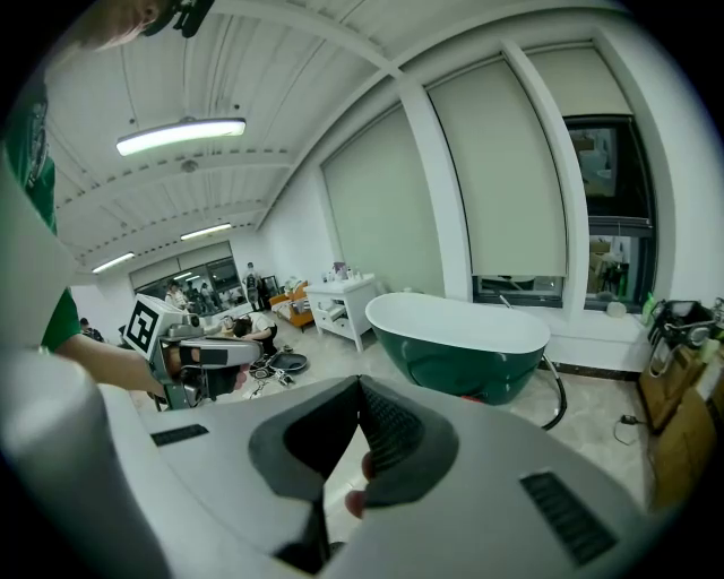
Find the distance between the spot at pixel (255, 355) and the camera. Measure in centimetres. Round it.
About 19 cm.
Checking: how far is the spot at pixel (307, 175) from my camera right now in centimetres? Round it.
About 227 cm.
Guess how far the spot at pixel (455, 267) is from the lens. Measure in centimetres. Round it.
About 131 cm.
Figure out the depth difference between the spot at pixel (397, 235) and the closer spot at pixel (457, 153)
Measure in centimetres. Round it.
About 72 cm.
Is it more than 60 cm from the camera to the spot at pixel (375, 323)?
Yep.
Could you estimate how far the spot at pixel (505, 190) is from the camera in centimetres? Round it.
About 93 cm.
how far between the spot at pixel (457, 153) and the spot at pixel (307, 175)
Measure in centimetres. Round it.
About 215 cm.
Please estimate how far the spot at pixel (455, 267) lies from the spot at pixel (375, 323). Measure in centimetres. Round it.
About 83 cm.
